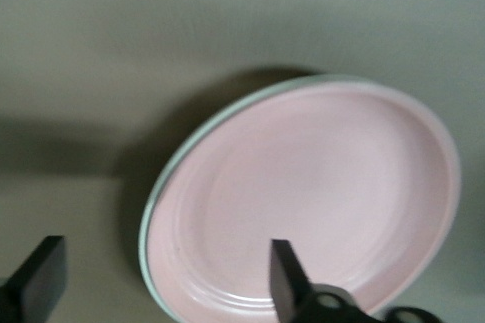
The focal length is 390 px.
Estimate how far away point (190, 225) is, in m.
0.237
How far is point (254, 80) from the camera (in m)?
0.223
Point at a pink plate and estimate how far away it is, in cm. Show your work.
Pixel: (309, 203)
Edge pixels: (139, 251), (458, 160)
Size in the image = √((458 − 139)² + (251 − 160)²) = 332 px
Real size ≈ 20.6 cm
Distance from the camera = focal length × real size ÷ size in the image = 390 × 20.6 ÷ 332 = 24.2 cm
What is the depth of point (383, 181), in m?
0.254
